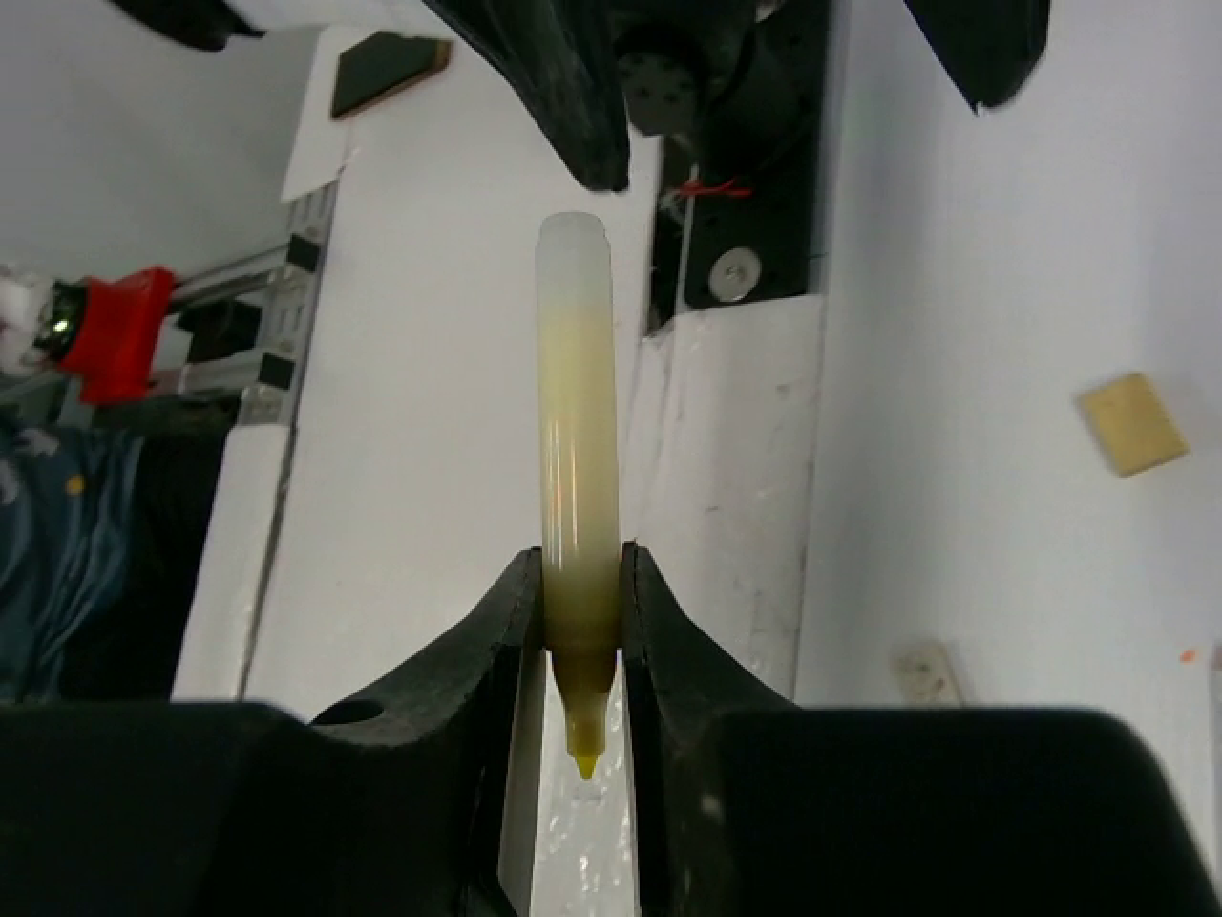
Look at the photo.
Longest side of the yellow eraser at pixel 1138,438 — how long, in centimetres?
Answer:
I'd guess 3.3 cm.
